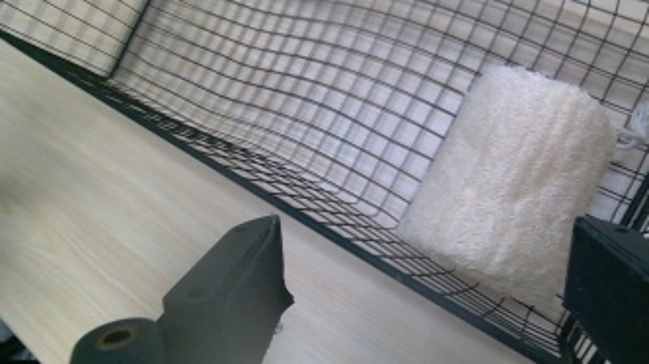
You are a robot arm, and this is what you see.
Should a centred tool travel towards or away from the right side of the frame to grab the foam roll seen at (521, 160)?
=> Towards.
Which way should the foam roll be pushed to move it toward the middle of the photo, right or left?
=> Left.
